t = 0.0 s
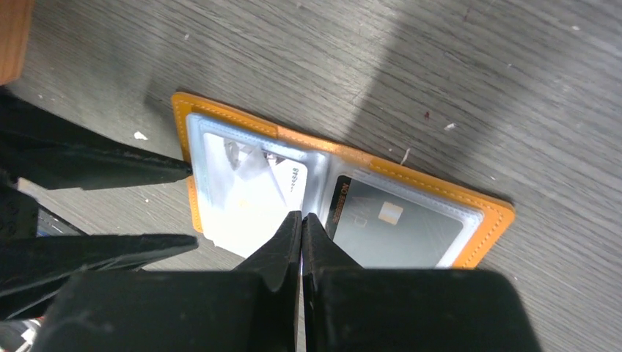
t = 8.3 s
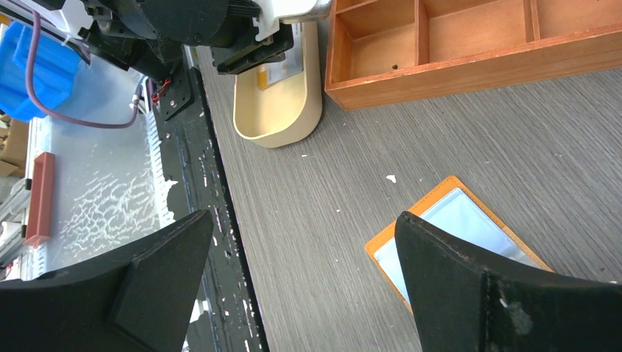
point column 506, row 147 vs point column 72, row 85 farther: Point column 72, row 85
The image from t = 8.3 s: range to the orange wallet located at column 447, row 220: 263mm
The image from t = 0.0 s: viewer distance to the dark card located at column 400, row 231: 141mm
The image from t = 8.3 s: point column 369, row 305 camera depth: 288mm
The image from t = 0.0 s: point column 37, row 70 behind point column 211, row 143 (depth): 36mm
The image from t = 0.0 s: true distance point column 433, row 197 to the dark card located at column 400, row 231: 23mm
